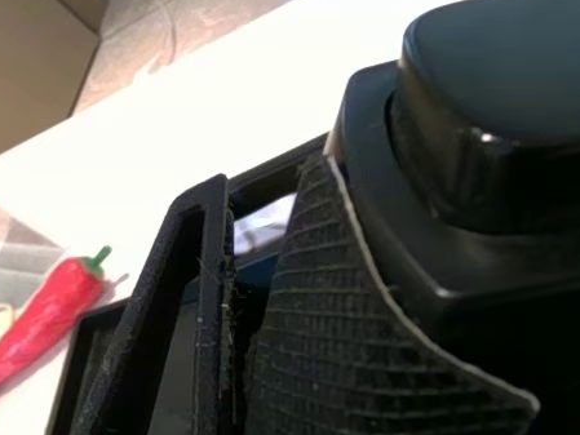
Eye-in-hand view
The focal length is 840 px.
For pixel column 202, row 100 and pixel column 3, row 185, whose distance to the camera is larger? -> pixel column 3, row 185
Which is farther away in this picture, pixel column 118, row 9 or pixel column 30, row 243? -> pixel column 118, row 9
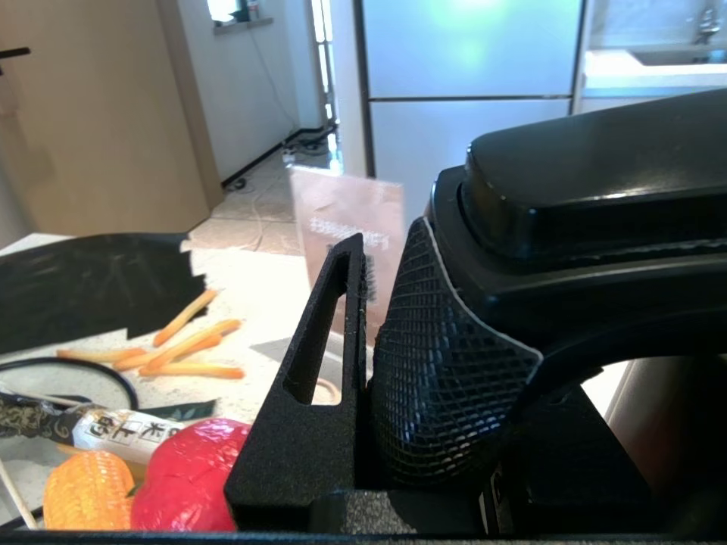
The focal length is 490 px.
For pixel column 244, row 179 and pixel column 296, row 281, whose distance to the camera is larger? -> pixel column 244, row 179
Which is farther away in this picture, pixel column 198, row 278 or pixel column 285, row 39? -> pixel column 285, row 39
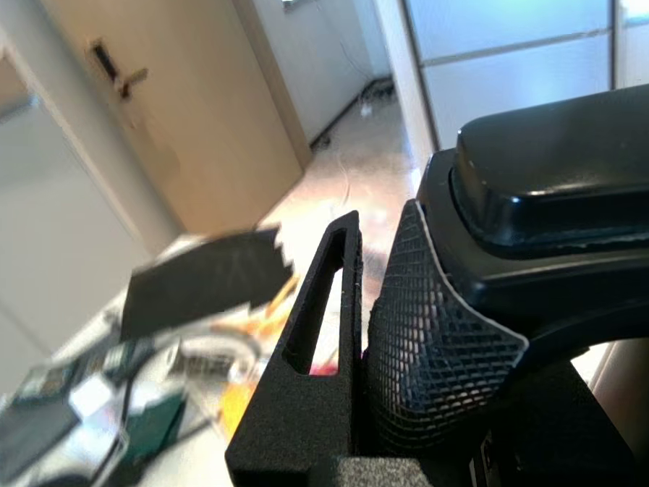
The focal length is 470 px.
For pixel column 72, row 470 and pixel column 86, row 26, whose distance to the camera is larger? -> pixel column 86, row 26
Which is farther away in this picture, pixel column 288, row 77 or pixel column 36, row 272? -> pixel column 288, row 77
